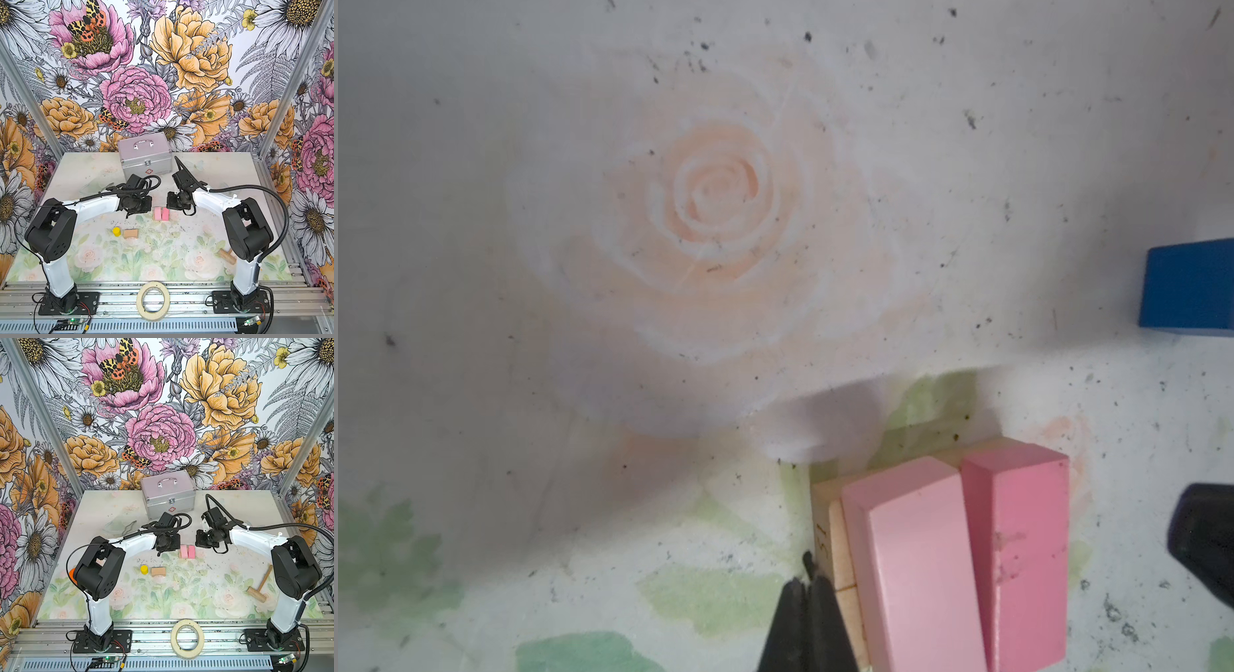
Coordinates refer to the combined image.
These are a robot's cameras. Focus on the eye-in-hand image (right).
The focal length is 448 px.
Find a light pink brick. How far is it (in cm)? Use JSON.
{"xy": [911, 584], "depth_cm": 11.5}
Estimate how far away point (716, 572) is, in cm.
12.7
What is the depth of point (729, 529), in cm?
12.8
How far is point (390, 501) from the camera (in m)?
0.100
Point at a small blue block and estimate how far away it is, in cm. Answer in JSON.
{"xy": [1208, 287], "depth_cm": 15.8}
